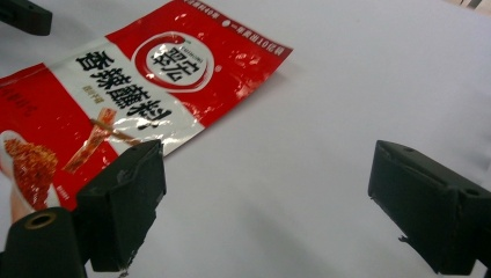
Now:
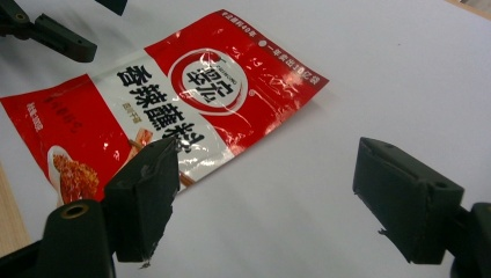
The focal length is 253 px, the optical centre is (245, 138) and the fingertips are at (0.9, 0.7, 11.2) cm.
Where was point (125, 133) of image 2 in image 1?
[86, 113]
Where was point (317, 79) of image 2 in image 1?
[281, 50]
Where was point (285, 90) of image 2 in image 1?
[251, 63]
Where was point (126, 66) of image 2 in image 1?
[86, 53]
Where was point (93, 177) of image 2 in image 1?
[51, 158]
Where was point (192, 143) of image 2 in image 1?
[159, 118]
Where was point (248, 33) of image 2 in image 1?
[211, 15]
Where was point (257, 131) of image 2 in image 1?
[226, 103]
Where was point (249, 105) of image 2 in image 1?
[216, 81]
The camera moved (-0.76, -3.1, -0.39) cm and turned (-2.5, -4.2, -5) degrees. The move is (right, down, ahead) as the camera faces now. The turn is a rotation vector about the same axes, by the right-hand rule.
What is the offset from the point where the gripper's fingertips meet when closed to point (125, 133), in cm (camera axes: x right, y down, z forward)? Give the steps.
Match in image 1: (86, 113)
Lens distortion: small
Without the rotation = (86, 113) rotated by (2.5, 4.2, 5) degrees = (113, 91)
Disparity in y = 91 - 133 = -42 px
Pixels from centre = 91 - 138 = -47 px
Depth = (focal length * move down - pixels from centre * move ahead) / disparity = (253 * (-3.1) - (-47) * (-0.39)) / (-42) = (-784.3 - 18.33) / (-42) = -802.63 / (-42) = 19.1 cm
Right of the camera = (x - centre x) * depth / focal length = (125 - 245) * 19.1 / 253 = -9.1 cm
Down from the camera = (y - centre y) * depth / focal length = (133 - 138) * 19.1 / 253 = -0.4 cm
Offset = (right, down, depth) - fingertips = (-9.1, -0.4, 19.1) - (0.9, 0.7, 11.2) = (-10.0, -1.1, 7.9) cm
Is that point where the fingertips would close? no
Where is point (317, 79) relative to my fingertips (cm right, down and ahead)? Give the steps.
Match in image 1: (281, 50)
Lens distortion: small
Without the rotation = (281, 50) rotated by (2.5, 4.2, 5) degrees = (309, 40)
Disparity in y = 40 - 79 = -39 px
Pixels from centre = 40 - 138 = -98 px
Depth = (focal length * move down - pixels from centre * move ahead) / disparity = (253 * (-3.1) - (-98) * (-0.39)) / (-39) = (-784.3 - 38.22) / (-39) = -822.52 / (-39) = 21.1 cm
Right of the camera = (x - centre x) * depth / focal length = (317 - 245) * 21.1 / 253 = 6.0 cm
Down from the camera = (y - centre y) * depth / focal length = (79 - 138) * 21.1 / 253 = -4.9 cm
Offset = (right, down, depth) - fingertips = (6.0, -4.9, 21.1) - (0.9, 0.7, 11.2) = (5.1, -5.6, 9.9) cm
Is that point where the fingertips would close? no
